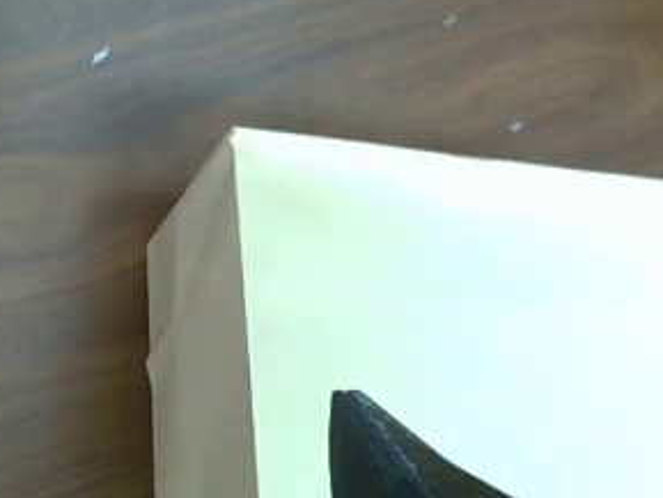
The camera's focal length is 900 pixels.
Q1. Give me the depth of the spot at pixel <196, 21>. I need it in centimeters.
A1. 39.1 centimeters from the camera.

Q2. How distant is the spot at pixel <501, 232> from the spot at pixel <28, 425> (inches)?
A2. Estimated: 8.4 inches.

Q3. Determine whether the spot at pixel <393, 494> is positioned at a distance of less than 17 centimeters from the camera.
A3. yes

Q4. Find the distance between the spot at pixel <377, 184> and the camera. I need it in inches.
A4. That's 12.7 inches.

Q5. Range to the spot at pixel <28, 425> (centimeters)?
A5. I'd estimate 37.6 centimeters.

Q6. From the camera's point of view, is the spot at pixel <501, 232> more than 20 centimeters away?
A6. yes

